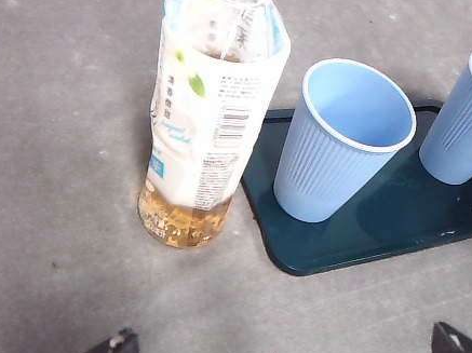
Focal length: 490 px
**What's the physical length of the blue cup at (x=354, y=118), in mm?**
I'd say 118mm.

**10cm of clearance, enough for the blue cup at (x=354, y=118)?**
Yes.

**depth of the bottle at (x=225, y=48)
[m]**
I'd estimate 0.227m.

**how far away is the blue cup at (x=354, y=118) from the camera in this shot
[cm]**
Its depth is about 37.7cm.

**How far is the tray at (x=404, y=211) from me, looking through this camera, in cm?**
Somewhere near 43.6cm.

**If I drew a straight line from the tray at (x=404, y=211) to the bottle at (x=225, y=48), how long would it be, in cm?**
Around 25.8cm.

